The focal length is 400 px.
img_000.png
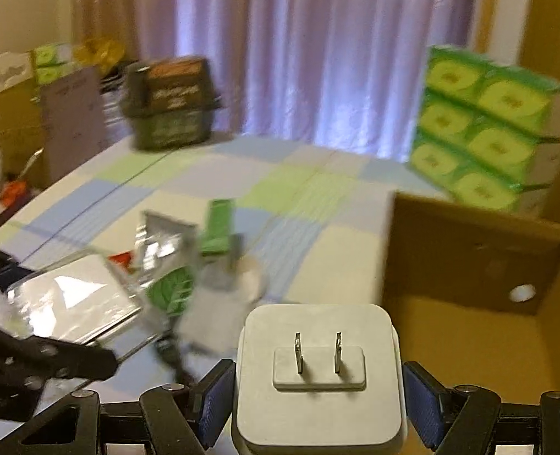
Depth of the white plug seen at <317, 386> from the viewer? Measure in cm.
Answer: 12
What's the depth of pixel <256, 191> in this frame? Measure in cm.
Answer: 66
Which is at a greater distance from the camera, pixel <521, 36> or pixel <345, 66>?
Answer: pixel <345, 66>
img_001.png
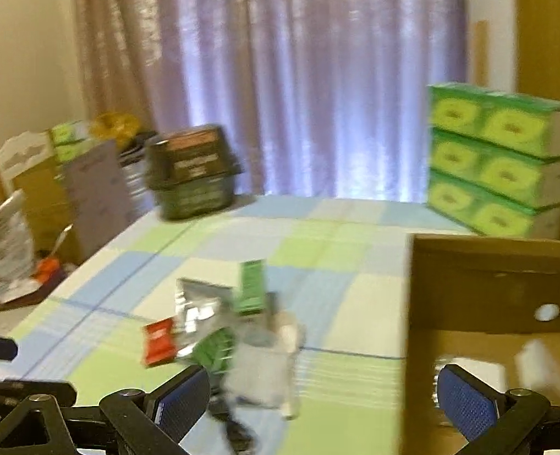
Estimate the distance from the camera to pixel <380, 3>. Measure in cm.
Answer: 137
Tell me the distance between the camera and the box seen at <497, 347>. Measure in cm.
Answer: 41
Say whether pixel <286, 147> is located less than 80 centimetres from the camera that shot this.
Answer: No
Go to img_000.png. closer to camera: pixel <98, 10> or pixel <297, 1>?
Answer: pixel <297, 1>
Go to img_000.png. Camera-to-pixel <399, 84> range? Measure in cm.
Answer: 148
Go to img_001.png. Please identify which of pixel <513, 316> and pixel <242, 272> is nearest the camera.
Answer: pixel <513, 316>
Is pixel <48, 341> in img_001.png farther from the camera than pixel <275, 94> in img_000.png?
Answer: No
